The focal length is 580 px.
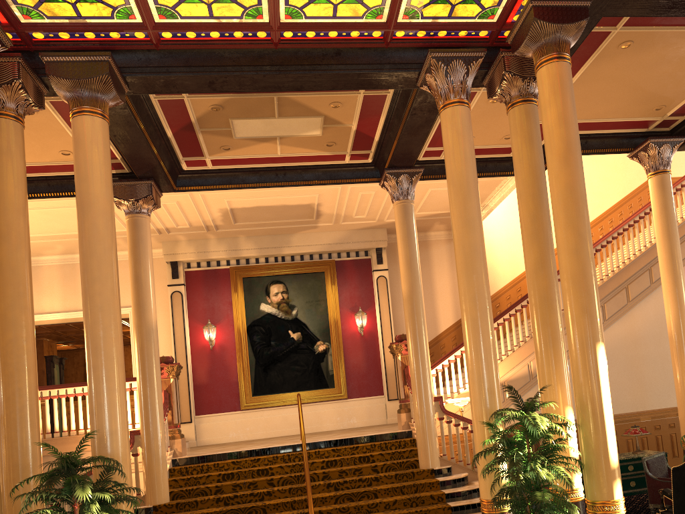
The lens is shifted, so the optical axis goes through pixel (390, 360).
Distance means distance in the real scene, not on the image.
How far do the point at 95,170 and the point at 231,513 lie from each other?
4.98m

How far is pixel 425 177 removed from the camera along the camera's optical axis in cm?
1027

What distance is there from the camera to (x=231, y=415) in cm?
1375

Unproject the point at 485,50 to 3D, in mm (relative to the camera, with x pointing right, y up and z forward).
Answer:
(1035, 3461, 6493)

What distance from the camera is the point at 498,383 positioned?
21.0 feet

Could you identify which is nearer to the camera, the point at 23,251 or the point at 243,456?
the point at 23,251

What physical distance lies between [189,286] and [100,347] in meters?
8.47

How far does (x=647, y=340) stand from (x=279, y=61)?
8.82m

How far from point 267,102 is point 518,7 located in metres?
3.34

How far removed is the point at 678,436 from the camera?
11.6 metres

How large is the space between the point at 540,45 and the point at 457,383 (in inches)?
340

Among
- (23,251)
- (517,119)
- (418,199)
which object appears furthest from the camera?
(418,199)

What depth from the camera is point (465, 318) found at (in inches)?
255

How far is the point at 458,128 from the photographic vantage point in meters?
6.54

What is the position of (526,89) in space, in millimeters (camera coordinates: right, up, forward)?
(1540, 3115, 6681)

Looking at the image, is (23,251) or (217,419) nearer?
(23,251)

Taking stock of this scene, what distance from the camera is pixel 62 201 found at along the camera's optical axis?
34.5 feet

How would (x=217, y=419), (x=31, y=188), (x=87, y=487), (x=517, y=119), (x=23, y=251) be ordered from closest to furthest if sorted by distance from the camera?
(x=87, y=487) < (x=23, y=251) < (x=517, y=119) < (x=31, y=188) < (x=217, y=419)

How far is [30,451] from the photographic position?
5628mm

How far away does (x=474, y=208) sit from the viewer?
650cm

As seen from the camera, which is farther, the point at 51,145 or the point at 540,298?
the point at 51,145

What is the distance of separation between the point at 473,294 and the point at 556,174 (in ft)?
4.86

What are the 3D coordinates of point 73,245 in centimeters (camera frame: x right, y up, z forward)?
(-706, 258, 1299)
